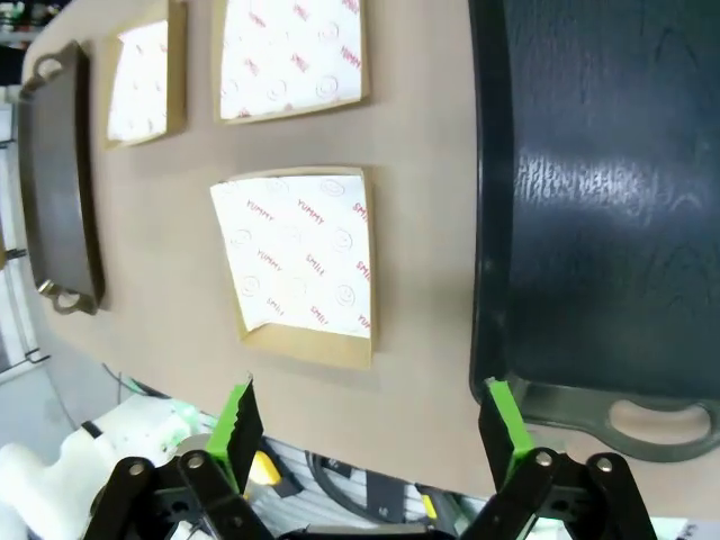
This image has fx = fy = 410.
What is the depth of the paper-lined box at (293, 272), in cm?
32.5
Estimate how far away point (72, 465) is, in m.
0.532
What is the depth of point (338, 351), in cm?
31.6
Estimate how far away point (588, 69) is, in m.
0.195
